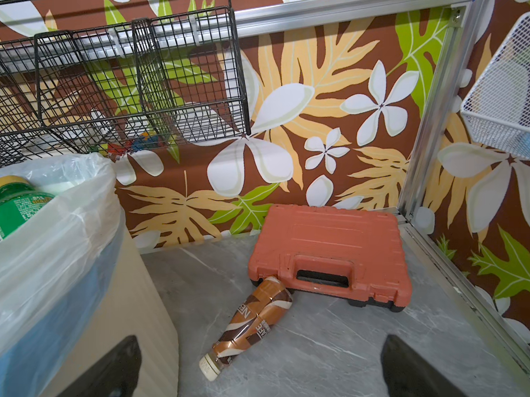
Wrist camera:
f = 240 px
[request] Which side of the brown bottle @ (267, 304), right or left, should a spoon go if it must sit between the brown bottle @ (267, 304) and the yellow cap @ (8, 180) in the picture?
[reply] left
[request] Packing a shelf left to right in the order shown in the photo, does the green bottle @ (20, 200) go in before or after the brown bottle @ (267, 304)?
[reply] before
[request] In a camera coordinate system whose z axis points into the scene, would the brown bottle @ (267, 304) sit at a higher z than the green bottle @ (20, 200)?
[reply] yes
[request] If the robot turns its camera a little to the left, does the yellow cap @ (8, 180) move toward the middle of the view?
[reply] yes
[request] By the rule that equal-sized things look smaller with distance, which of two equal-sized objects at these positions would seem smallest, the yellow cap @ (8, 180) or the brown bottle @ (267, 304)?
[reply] the brown bottle
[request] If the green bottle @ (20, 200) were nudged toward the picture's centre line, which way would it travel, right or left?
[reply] right
